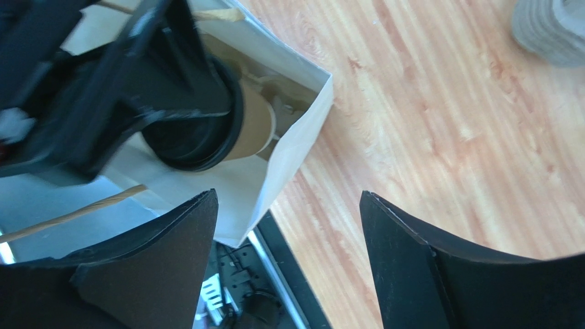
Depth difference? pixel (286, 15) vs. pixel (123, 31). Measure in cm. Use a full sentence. Pixel (286, 15) is farther from the camera than pixel (123, 31) by 29.1 cm.
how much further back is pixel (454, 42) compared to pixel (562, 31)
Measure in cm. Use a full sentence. Relative to pixel (562, 31), pixel (454, 42) is further back by 9.9 cm.
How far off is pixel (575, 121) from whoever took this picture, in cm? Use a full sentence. Pixel (575, 121) sits 37.6 cm from the camera.
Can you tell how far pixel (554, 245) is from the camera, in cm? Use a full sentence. Pixel (554, 245) lies at roughly 39.8 cm from the camera.
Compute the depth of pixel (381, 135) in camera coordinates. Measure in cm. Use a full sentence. The distance between the camera and pixel (381, 135) comes out to 41.2 cm.
